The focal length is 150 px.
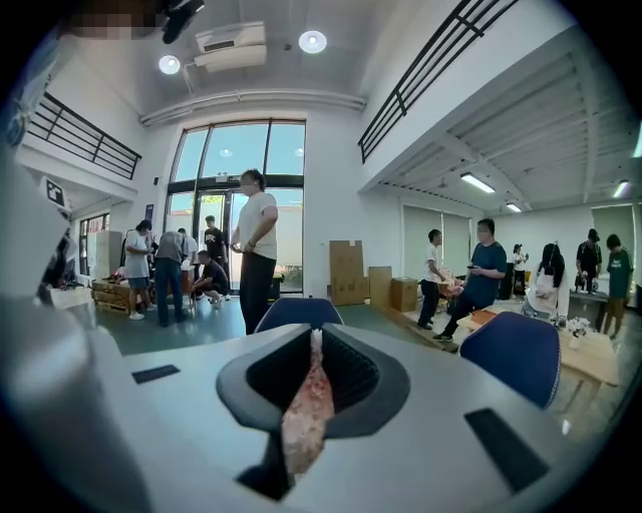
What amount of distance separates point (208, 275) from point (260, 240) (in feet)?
5.900

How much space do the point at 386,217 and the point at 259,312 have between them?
3.320m

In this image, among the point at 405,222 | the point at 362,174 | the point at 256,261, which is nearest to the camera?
the point at 256,261

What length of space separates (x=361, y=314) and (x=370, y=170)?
2675mm

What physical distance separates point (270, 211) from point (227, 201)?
8.795ft

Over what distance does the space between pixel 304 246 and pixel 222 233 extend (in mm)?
1865

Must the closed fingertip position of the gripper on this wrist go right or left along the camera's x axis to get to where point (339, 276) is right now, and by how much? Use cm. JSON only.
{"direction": "right", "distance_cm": 39.4}

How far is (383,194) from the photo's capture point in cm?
339.4

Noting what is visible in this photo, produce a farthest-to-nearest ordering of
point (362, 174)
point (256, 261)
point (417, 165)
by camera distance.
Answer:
point (362, 174)
point (417, 165)
point (256, 261)

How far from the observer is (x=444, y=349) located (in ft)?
4.455

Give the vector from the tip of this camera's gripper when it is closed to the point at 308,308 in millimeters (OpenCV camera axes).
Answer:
(-50, 228, 627)

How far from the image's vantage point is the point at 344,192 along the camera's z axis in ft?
10.672

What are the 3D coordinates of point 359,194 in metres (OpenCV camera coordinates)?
(0.909, -1.316, 3.299)

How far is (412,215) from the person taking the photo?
11.830 feet

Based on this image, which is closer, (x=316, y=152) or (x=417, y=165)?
(x=417, y=165)

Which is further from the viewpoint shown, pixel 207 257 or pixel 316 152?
pixel 316 152

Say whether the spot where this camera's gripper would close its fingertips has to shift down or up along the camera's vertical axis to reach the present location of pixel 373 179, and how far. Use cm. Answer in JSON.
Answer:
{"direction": "up", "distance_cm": 141.6}

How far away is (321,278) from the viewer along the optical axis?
3.219 meters

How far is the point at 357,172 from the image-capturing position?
10.736 feet

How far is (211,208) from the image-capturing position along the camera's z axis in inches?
119.40

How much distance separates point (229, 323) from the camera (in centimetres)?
201.8

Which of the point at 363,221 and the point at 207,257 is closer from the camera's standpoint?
the point at 207,257

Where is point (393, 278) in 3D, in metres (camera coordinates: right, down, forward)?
(1.776, 0.624, 3.418)

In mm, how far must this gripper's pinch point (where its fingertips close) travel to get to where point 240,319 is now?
2648

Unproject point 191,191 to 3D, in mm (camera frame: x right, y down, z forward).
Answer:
(-3075, -1443, 2842)

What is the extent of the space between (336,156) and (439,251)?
154.15 inches

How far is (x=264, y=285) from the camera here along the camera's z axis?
1.342 m
